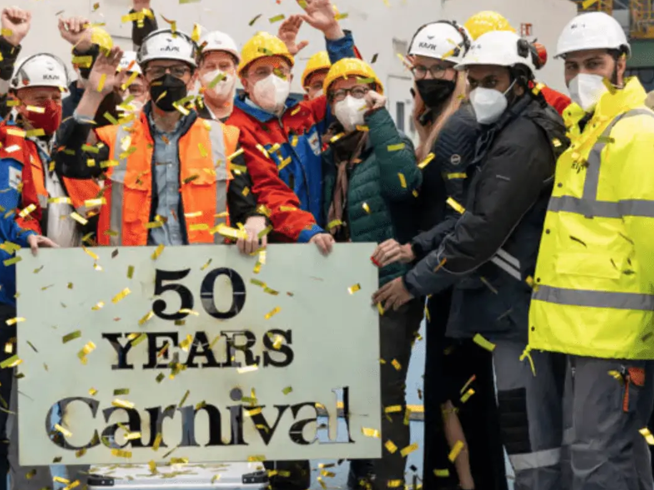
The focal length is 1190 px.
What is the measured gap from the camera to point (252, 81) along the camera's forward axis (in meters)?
5.92

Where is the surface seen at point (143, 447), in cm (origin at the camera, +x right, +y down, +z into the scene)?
(-79, 88, 510)

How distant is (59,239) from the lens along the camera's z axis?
5515mm

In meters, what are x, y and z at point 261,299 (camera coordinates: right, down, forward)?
(-0.28, 0.24, 5.19)

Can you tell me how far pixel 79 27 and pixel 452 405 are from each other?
2635 mm

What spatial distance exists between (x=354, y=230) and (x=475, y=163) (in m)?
0.79

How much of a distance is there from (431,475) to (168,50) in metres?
2.60

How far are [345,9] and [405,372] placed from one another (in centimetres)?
1050

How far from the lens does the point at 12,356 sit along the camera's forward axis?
5.22 meters

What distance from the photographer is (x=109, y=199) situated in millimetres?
5440

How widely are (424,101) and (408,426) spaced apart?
5.10 ft

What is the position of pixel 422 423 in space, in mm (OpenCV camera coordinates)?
(711, 1342, 8992)

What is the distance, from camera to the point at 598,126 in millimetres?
4720

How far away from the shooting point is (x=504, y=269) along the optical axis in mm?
5180

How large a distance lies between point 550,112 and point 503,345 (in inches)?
39.9

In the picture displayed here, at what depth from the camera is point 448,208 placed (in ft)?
18.8

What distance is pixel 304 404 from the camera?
520cm

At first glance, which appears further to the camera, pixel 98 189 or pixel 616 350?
pixel 98 189

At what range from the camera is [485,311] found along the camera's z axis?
5.20 meters

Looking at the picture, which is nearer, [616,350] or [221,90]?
[616,350]

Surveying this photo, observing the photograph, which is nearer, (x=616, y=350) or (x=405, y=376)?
(x=616, y=350)
